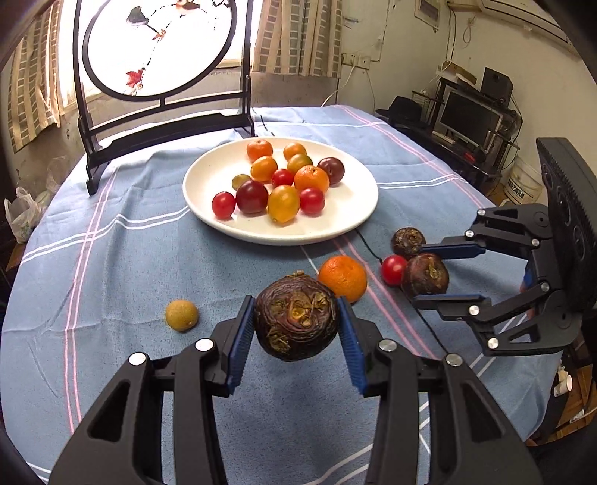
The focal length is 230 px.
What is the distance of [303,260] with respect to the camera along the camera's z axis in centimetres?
23.3

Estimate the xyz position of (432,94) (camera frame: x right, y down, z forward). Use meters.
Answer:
(0.971, -1.073, 1.145)

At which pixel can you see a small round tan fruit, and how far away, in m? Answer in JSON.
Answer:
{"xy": [182, 315], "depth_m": 0.157}

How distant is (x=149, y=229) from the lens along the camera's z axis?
240mm

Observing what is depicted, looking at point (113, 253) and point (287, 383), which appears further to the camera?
point (113, 253)

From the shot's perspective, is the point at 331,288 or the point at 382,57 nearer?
the point at 331,288

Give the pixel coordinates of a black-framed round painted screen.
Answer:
[160,49]

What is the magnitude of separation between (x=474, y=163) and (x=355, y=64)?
83.6 cm

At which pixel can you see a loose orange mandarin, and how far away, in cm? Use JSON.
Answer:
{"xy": [343, 277], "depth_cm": 18.2}

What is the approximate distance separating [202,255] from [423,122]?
4.718 feet

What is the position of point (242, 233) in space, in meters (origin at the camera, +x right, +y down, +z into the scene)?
(-0.047, -0.011, 0.202)

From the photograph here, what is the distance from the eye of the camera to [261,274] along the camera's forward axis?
0.21m

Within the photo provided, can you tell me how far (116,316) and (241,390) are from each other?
0.436ft

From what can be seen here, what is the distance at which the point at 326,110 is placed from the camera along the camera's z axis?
0.66m

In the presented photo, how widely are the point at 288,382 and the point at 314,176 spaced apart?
0.737ft

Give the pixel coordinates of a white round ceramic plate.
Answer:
[209,209]

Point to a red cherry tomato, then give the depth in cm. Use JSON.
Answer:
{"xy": [392, 269], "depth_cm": 20.7}

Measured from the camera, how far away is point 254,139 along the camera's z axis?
361mm

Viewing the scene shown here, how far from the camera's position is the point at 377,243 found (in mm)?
258

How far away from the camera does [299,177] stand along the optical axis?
0.28m

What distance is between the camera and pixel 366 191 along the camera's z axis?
0.29 meters

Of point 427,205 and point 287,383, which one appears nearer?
point 287,383
